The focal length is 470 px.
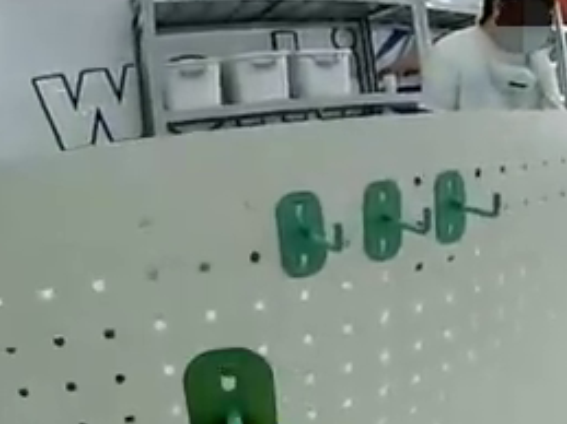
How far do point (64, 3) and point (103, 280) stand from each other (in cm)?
260.0

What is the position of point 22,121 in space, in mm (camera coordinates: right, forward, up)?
(-1400, 2197, 504)

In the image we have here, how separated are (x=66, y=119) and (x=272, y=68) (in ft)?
3.774

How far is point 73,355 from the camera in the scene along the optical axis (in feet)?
0.666

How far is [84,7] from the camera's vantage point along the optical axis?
7.400 feet

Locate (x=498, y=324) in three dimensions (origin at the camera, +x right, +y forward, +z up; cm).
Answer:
(16.1, 31.1, -8.1)

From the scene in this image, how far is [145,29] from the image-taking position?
1849 mm

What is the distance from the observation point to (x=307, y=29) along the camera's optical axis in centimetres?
277.2

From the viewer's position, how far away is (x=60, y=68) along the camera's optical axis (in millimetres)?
2248

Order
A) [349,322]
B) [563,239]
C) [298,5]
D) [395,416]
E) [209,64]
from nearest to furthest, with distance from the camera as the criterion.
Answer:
[349,322], [395,416], [563,239], [209,64], [298,5]

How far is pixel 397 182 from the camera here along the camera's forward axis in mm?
258

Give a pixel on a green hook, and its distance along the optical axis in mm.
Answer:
[230, 394], 119 mm

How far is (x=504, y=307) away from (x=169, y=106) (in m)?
1.931

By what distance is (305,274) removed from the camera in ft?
0.797

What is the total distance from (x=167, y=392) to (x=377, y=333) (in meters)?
0.126

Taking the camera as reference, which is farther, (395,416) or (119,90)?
(119,90)

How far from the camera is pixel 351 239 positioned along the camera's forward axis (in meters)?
0.251
